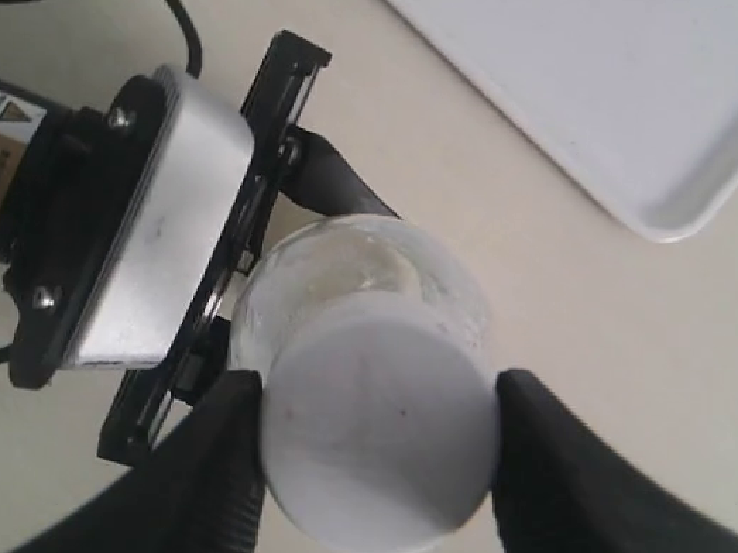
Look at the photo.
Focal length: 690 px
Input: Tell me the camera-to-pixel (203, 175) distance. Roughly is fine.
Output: about 7 in
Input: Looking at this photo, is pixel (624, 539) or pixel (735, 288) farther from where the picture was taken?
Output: pixel (735, 288)
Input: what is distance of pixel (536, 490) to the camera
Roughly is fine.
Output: about 4 in
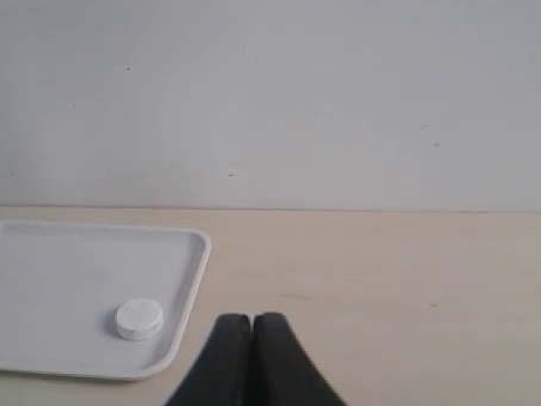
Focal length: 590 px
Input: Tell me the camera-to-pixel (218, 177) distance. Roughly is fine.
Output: about 25 in
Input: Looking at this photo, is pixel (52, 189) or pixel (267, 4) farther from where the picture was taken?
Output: pixel (52, 189)
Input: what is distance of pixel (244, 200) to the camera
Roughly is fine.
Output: about 26 in
